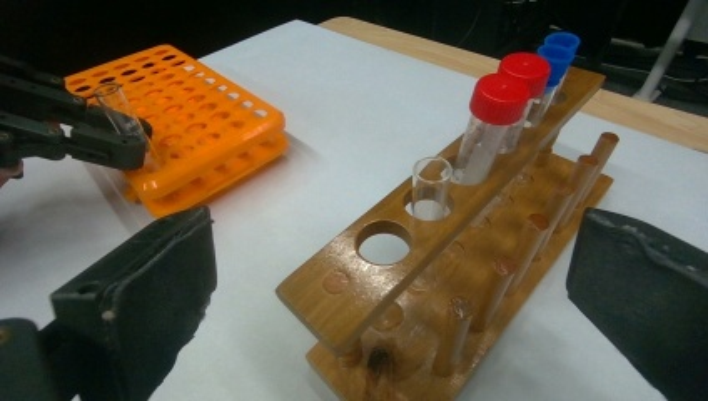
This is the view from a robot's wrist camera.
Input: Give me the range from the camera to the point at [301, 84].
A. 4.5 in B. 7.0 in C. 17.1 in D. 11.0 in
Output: C.
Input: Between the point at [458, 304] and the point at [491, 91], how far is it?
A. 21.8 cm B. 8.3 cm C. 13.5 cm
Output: B.
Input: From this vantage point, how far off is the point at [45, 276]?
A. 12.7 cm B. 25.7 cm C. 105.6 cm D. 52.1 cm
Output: B.
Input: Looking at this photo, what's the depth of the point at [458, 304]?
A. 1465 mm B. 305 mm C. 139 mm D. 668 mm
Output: C.
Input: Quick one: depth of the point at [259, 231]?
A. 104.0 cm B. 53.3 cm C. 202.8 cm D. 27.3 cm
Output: D.
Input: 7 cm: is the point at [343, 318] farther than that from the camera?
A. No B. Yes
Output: B.
